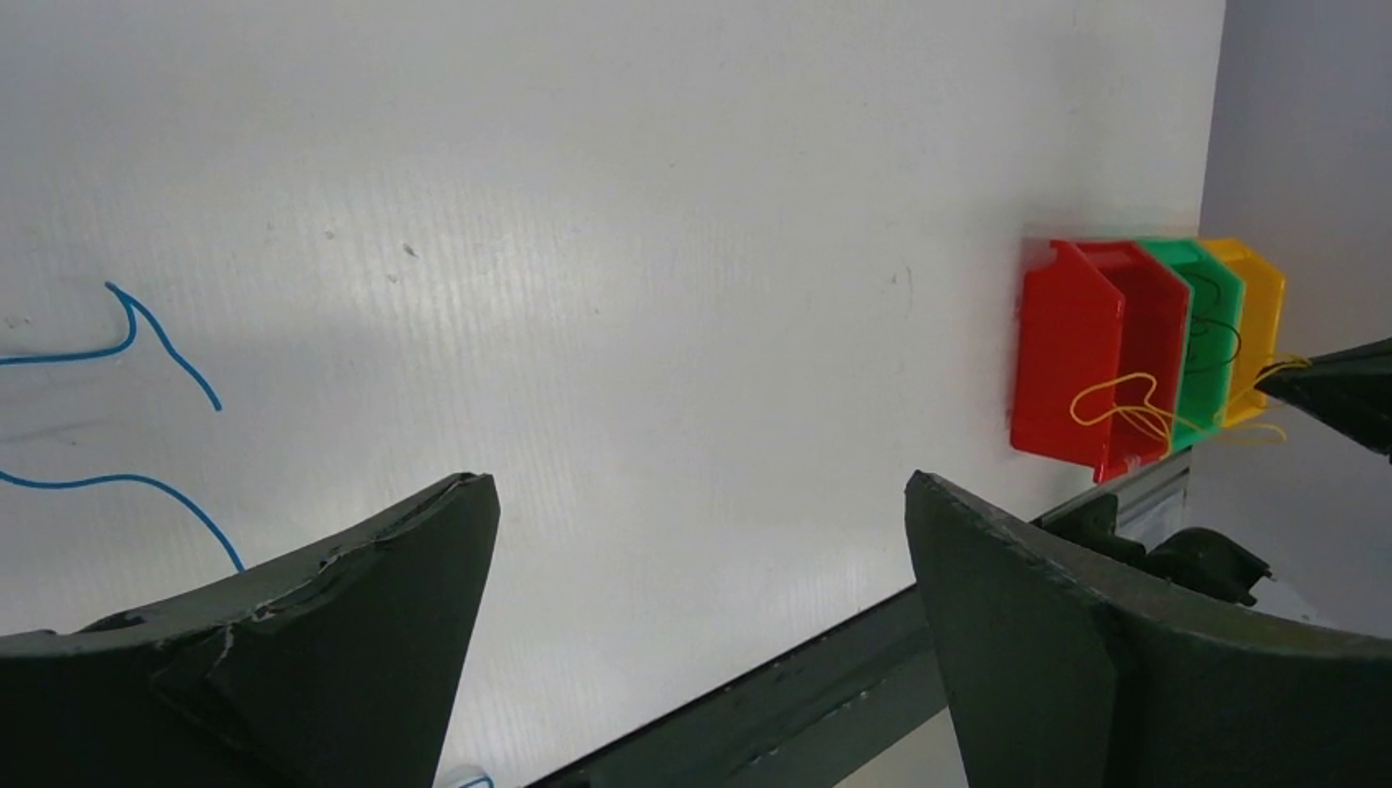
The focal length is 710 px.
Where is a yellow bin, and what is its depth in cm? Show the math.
Position in the image: (1259, 274)
Endpoints: (1240, 242), (1261, 411)
Apparent span = sqrt((1261 - 1240)^2 + (411 - 242)^2) = 170 px
Physical span: about 17.6 cm
Depth = focal length * physical span / apparent span = 710 * 17.6 / 170 = 73.5 cm
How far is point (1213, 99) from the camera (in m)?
0.71
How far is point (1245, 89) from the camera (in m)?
0.75
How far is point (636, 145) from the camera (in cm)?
33.8
